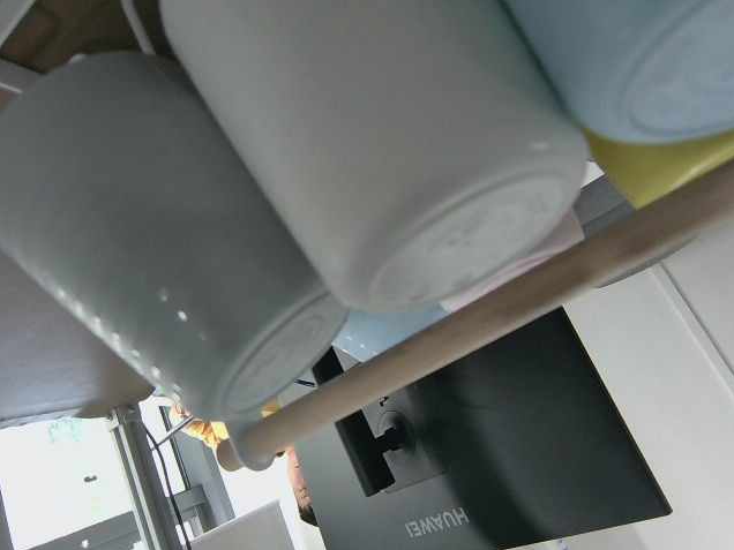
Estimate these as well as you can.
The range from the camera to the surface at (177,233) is 12.0 centimeters.
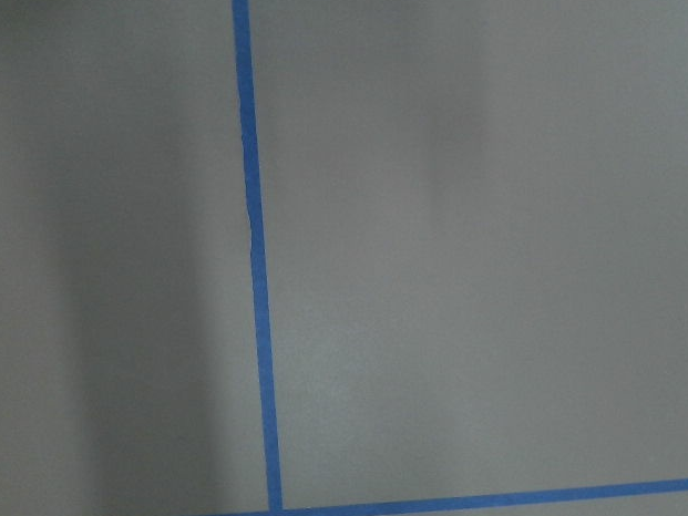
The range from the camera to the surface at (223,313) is 34.2 centimeters.
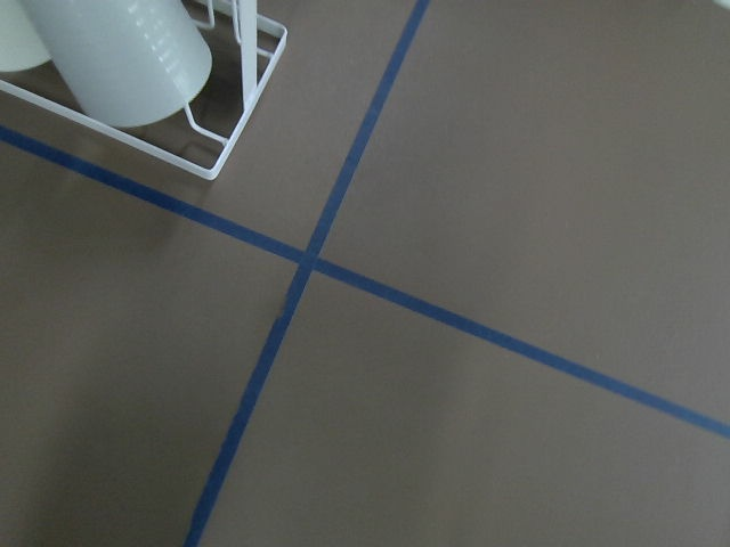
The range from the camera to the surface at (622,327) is 40.6 centimeters.
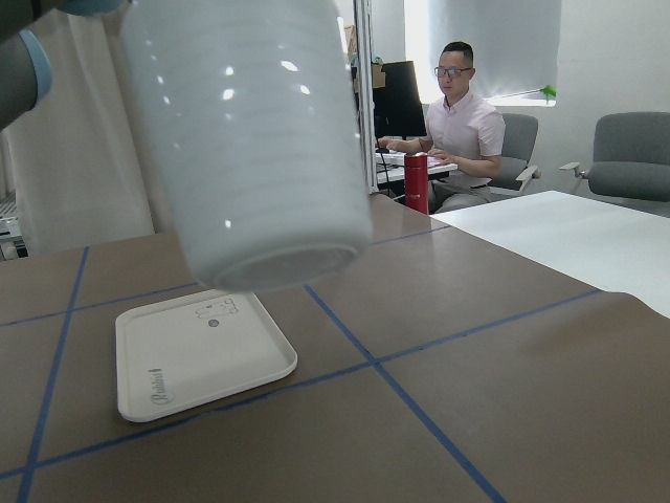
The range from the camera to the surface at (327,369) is 62.4 centimeters.
